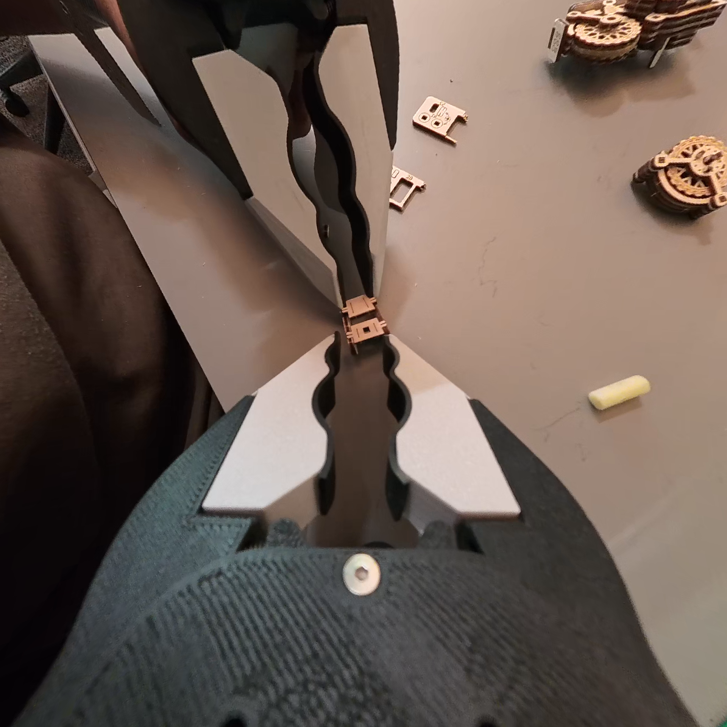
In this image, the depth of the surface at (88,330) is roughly 159 mm.
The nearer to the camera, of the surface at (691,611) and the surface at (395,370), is the surface at (395,370).
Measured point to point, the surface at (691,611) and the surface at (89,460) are 279 mm apart.
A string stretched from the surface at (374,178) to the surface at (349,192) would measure 13 mm.
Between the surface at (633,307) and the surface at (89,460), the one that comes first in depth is the surface at (89,460).
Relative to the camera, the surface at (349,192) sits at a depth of 131 mm.
